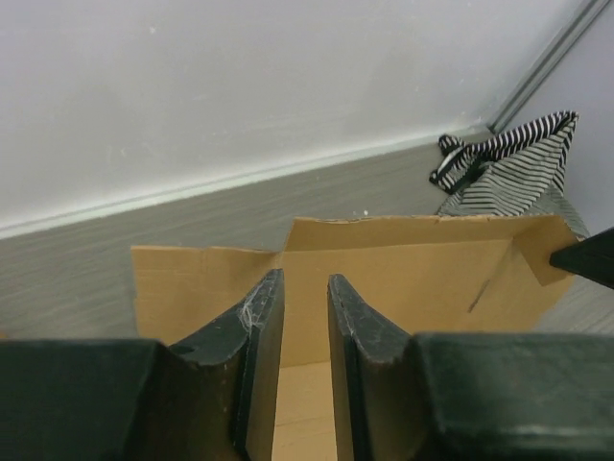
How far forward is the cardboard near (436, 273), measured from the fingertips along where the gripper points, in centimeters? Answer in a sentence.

Along where the gripper points, the separation between its tips and the cardboard near (436, 273) is 12.5 centimeters.

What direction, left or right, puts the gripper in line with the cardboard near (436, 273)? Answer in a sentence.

To line up with the cardboard near (436, 273), the gripper must shift right.

